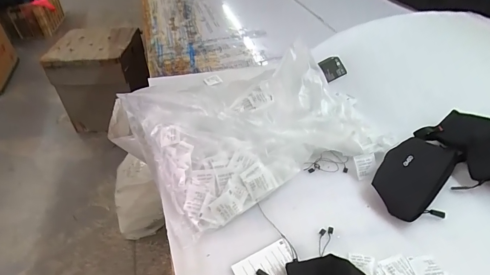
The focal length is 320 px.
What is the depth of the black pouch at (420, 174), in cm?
54.8
